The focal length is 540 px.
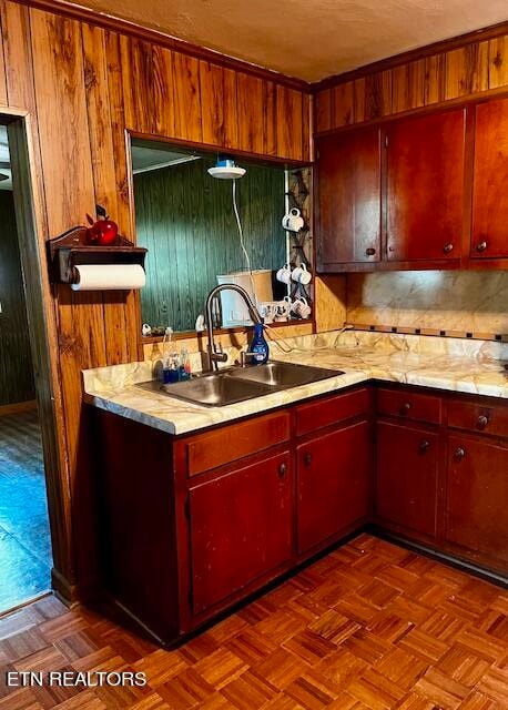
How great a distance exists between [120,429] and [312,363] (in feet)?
3.52

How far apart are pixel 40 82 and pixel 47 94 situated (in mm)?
43

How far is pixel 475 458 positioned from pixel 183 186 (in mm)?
1932

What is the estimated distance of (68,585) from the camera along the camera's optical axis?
7.29 feet

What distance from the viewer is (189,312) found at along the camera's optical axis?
2842 mm

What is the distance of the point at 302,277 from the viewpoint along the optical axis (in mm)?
3037

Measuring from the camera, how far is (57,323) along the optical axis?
206 cm

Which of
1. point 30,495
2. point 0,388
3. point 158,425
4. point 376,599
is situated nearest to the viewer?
point 158,425

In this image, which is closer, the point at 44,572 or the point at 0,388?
the point at 44,572

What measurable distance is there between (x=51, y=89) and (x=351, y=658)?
2292 millimetres

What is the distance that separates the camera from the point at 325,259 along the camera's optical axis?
9.84ft

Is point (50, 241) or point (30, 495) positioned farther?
point (30, 495)

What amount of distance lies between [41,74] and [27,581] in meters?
2.08

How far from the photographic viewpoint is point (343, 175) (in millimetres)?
2842

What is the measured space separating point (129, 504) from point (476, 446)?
1.42m

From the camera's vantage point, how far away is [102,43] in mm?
2076

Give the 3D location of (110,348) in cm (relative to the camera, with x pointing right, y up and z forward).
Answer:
(-59, 3, 223)

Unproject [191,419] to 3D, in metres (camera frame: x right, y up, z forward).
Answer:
(-0.21, -0.22, 1.79)

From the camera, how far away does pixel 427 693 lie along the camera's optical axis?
1705 mm

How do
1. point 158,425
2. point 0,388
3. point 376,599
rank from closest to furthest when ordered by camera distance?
point 158,425
point 376,599
point 0,388

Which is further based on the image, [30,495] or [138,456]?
[30,495]

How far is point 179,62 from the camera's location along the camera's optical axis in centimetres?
231

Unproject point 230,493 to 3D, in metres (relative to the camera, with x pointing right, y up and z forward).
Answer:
(-0.09, -0.51, 1.98)
